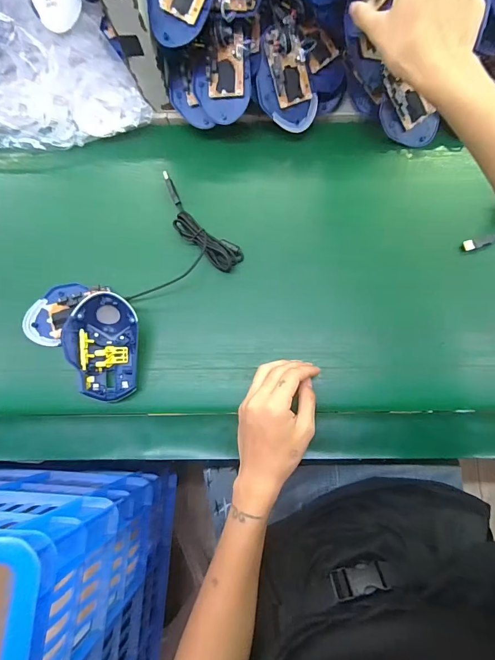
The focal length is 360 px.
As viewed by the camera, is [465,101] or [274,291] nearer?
[465,101]

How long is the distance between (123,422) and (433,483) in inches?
15.51

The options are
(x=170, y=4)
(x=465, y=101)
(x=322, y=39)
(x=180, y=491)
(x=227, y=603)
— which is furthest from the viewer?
(x=180, y=491)

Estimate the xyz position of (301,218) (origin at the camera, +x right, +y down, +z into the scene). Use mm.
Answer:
(89, -174, 562)

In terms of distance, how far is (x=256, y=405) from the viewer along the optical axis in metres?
0.368

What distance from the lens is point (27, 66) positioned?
54.4cm

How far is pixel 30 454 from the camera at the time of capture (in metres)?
0.444

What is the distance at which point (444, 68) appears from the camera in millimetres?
288

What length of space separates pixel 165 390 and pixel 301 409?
0.169m

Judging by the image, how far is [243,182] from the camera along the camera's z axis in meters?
0.558

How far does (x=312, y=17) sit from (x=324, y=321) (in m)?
0.394

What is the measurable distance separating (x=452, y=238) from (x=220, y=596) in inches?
19.17

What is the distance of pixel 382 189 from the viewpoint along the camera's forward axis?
504 millimetres

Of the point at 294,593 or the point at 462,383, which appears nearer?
the point at 294,593

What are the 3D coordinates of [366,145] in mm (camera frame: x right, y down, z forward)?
(173, -265, 508)

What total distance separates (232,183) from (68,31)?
0.284 m

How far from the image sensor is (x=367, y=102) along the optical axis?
1.570 ft

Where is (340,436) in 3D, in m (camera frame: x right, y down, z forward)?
(0.111, 0.124, 0.416)

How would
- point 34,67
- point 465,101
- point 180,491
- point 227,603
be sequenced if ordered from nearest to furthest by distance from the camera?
point 465,101, point 227,603, point 34,67, point 180,491

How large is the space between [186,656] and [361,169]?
0.608 metres

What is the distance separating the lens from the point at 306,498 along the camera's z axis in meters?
0.450

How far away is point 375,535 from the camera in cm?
38.4
